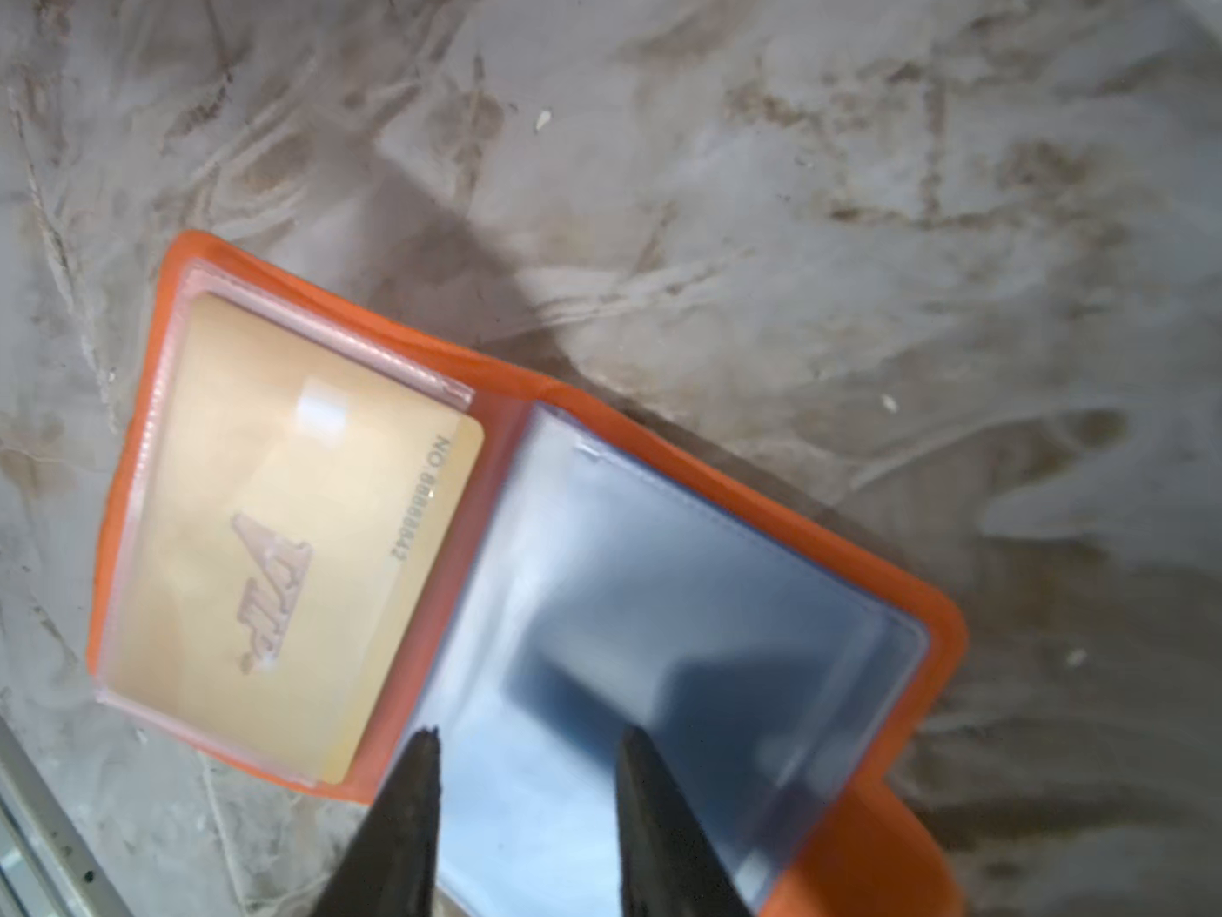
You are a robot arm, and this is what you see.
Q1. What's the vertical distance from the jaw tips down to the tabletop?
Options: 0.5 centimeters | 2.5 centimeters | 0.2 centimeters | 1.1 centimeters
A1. 2.5 centimeters

